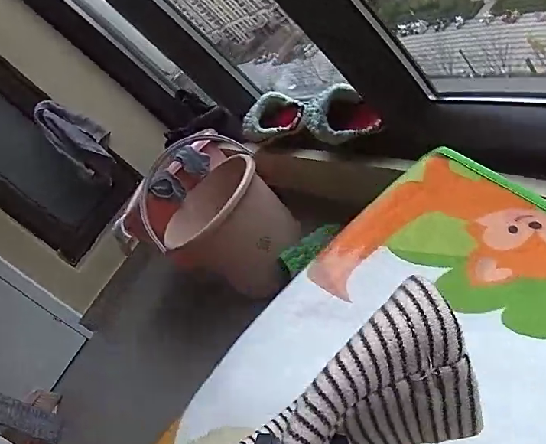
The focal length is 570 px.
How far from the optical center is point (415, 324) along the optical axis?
0.11 meters

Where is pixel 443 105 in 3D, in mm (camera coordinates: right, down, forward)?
(271, -195, 887)

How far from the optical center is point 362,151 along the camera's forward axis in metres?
1.08

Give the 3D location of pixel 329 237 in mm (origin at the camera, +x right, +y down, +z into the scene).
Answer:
(123, 33, 1232)

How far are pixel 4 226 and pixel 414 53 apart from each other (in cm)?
166.8

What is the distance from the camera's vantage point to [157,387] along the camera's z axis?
4.985ft

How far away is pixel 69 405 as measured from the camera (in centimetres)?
186.9

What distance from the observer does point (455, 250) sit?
1.222 feet

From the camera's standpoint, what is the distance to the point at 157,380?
1545 mm

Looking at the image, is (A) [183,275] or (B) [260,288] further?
(A) [183,275]

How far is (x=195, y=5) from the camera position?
1.29 metres

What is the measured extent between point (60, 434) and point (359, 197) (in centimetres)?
133.8

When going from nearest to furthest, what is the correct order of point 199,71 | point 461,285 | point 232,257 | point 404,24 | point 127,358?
point 461,285, point 404,24, point 232,257, point 199,71, point 127,358

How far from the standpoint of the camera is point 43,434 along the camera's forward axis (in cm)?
173.8

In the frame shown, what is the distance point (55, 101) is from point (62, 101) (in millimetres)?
26

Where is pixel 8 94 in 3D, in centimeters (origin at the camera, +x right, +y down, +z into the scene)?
(-96.7, -49.7, 191.7)

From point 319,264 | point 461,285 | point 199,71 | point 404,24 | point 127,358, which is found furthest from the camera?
point 127,358

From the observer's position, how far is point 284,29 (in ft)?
3.62

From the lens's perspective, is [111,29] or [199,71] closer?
[199,71]

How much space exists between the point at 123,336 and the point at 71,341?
13.35 inches

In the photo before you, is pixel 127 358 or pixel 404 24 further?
pixel 127 358

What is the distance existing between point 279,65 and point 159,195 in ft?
1.42

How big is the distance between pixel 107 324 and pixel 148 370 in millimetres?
508
